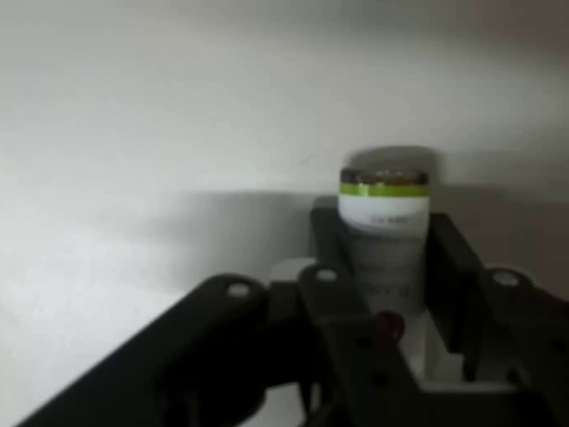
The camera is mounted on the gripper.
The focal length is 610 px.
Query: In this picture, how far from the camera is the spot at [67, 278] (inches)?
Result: 7.1 in
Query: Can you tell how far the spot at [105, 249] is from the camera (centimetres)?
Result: 17.8 cm
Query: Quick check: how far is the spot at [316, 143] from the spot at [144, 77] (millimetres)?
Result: 53 mm
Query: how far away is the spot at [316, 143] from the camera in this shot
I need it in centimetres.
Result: 17.6 cm
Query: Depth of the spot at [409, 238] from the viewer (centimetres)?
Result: 15.4 cm
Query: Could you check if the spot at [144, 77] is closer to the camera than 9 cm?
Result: no
